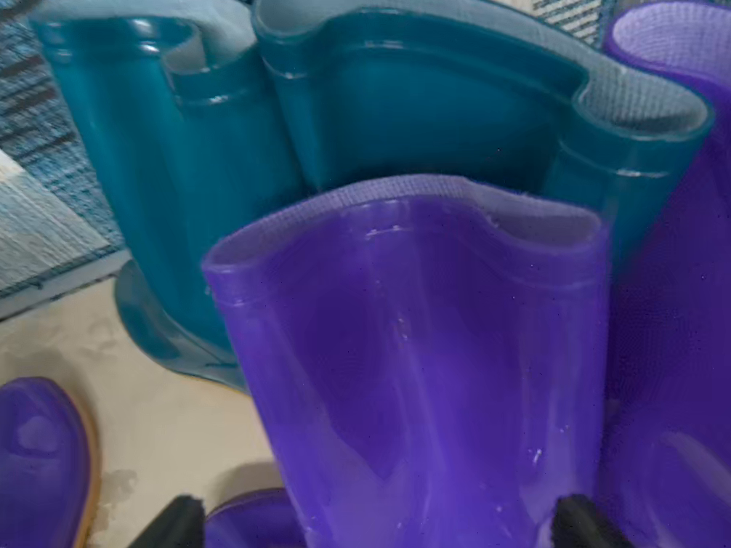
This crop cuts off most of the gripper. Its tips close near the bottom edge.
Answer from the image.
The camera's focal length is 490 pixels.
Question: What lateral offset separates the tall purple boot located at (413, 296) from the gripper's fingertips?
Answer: About 1.2 cm to the right.

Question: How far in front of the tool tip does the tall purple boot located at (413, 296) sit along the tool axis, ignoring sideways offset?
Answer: The tall purple boot located at (413, 296): 9.9 cm.

